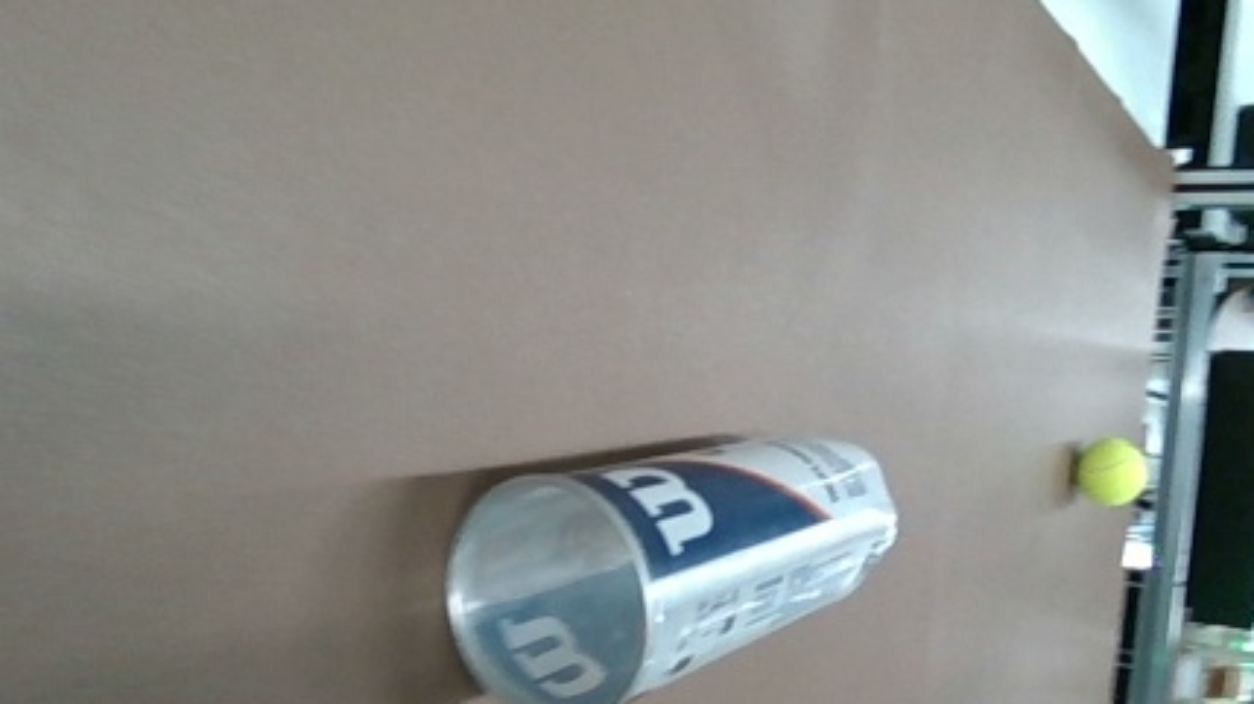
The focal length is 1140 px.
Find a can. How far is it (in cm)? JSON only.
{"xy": [600, 582], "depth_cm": 34.2}
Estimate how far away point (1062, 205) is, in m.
0.973
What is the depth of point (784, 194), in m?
0.525
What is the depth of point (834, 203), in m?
0.575
